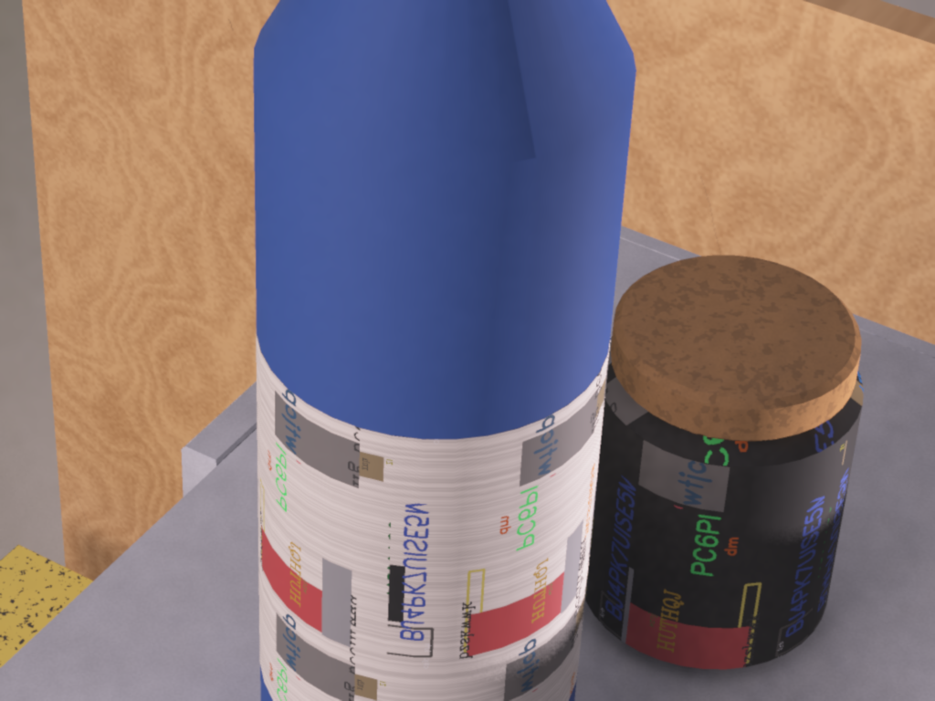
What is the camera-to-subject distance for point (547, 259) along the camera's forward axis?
1.905ft

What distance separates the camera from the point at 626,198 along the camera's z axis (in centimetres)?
122.9

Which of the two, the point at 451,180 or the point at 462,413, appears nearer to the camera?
the point at 451,180

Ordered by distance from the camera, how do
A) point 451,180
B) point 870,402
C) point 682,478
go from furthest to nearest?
point 870,402
point 682,478
point 451,180

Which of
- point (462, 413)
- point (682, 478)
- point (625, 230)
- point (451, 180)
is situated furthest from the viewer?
point (625, 230)

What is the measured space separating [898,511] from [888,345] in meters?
0.086

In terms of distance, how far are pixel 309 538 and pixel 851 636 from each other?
213 millimetres

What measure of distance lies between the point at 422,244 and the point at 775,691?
249mm

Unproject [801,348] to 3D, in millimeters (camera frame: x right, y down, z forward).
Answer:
(93, -1, 718)

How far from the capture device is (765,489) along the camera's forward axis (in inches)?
28.11

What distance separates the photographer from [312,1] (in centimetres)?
56.6

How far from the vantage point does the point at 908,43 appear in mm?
1098

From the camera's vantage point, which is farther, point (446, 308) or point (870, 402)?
point (870, 402)

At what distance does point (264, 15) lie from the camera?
1.292m

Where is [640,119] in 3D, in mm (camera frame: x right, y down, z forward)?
(81, -108, 1198)

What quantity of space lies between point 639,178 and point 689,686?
1.617ft

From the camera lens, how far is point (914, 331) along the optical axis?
3.867 feet

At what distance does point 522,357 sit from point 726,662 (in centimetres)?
19.5

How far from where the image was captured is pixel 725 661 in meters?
0.755

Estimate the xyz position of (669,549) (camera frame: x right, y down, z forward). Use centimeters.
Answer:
(5.8, 5.7, 73.2)

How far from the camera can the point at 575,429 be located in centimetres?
62.5

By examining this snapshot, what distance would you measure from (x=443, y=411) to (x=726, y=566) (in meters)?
0.161
